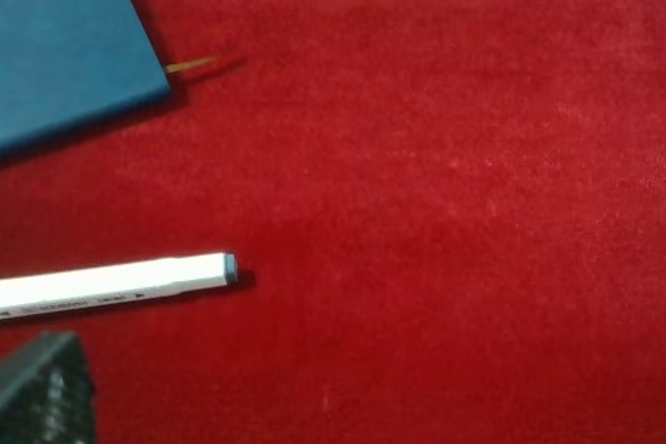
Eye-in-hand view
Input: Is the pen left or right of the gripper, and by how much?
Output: Taken left-right from the claw, the pen is located 15.7 cm to the left.
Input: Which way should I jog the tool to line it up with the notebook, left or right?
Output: From the hand's current position, the notebook is to the left.
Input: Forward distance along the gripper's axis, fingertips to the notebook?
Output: Along where the gripper points, the separation between its tips and the notebook is 39.7 cm.
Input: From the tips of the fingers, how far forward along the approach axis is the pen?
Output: In the gripper's forward direction, the gap from the tips to the pen measures 25.3 cm.
